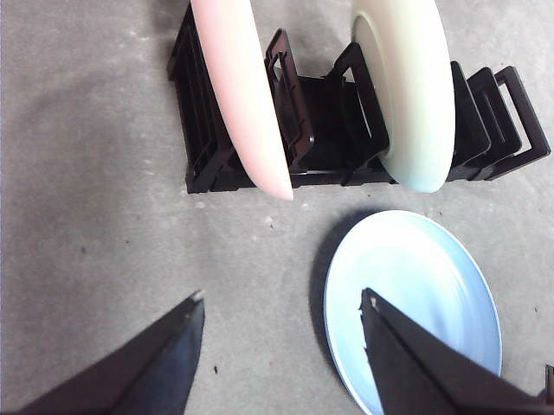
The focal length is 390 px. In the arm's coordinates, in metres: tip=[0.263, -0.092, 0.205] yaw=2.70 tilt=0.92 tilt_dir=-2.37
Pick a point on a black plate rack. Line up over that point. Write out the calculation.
Black plate rack: pixel (331, 143)
Spot straight below the gripper: (173, 365)
Error right in the image: about 0.124 m
Error up in the image: about 0.208 m
Image right, in the arm's axes = (cos(yaw), sin(yaw)) = (cos(2.70), sin(2.70)) = (-0.904, 0.427)
Image up, in the arm's axes = (-sin(yaw), cos(yaw)) = (-0.427, -0.904)
Move = error right * image right + error up * image up = 0.124 * (-0.904, 0.427) + 0.208 * (-0.427, -0.904) = (-0.201, -0.135) m
Goal = tip + move = (0.263, -0.092) + (-0.201, -0.135) = (0.062, -0.227) m
Distance to move = sqrt((-0.201)^2 + (-0.135)^2) = 0.242 m
Lined up before the move (within 0.02 m)? 0.242 >= 0.02, so no
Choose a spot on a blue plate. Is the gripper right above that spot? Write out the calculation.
Blue plate: pixel (396, 252)
Spot straight below the gripper: (173, 365)
Error right in the image: about 0.207 m
Error up in the image: about 0.114 m
Image right, in the arm's axes = (cos(yaw), sin(yaw)) = (cos(2.70), sin(2.70)) = (-0.904, 0.427)
Image up, in the arm's axes = (-sin(yaw), cos(yaw)) = (-0.427, -0.904)
Move = error right * image right + error up * image up = 0.207 * (-0.904, 0.427) + 0.114 * (-0.427, -0.904) = (-0.236, -0.015) m
Goal = tip + move = (0.263, -0.092) + (-0.236, -0.015) = (0.027, -0.107) m
Distance to move = sqrt((-0.236)^2 + (-0.015)^2) = 0.236 m
Lined up (within 0.02 m)? 0.236 >= 0.02, so no
